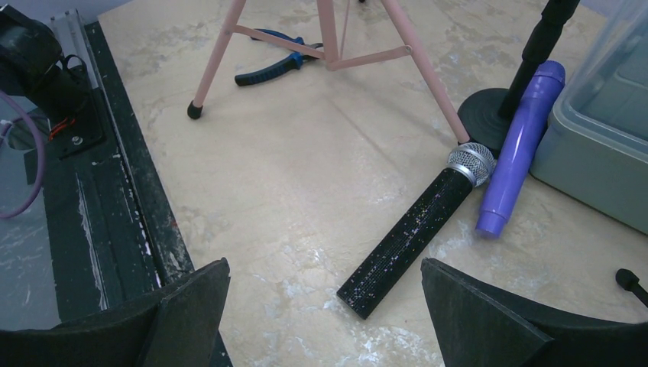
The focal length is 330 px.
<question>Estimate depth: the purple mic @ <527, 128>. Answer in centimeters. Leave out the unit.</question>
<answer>37.0</answer>
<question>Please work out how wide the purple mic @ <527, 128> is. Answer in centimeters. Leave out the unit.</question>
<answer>3.2</answer>
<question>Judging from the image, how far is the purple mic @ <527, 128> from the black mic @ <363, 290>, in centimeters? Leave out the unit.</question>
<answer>25.8</answer>
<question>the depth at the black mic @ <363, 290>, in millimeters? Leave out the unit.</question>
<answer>319</answer>
